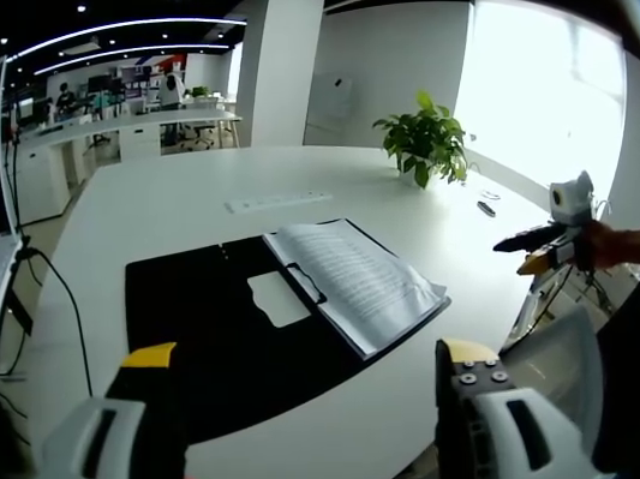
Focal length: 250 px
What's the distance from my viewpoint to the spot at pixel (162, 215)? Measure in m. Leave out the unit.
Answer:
0.496
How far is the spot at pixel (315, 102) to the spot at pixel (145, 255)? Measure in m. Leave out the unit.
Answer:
3.606
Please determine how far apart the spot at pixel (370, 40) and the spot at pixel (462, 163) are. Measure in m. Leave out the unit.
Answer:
2.788
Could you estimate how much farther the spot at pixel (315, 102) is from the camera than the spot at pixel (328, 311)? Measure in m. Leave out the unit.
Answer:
2.995
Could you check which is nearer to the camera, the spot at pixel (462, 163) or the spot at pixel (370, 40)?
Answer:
spot at pixel (462, 163)
